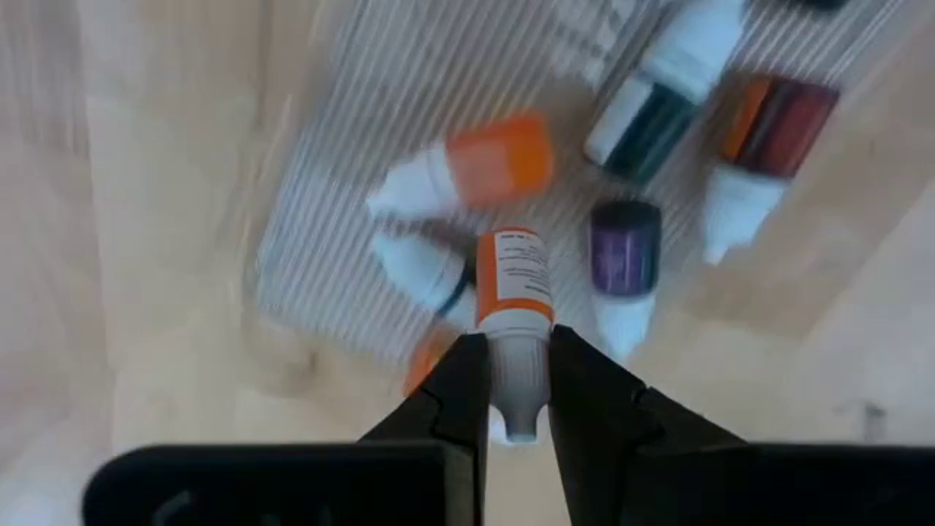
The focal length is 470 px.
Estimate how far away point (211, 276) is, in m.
0.139
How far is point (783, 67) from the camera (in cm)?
10.9
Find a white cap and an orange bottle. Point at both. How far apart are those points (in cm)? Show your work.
White cap: at (417, 195), depth ≈ 11.8 cm
Orange bottle: at (482, 168), depth ≈ 11.3 cm
Offset in the image plane ≈ 1.7 cm
Depth offset = 11.8 - 11.3 = 0.5 cm
Distance = √(offset in the image plane² + depth offset²) = √(1.7² + 0.5²) = 1.8 cm
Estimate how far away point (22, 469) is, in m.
0.182
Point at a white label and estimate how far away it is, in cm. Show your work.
Location: (520, 247)
Edges: (497, 269), (547, 268)
Apparent size = √((547 - 497)² + (269 - 268)²) = 50 px
True size ≈ 1.2 cm
Distance from the camera = focal length · true size / apparent size = 470 · 1.2 / 50 = 11.3 cm
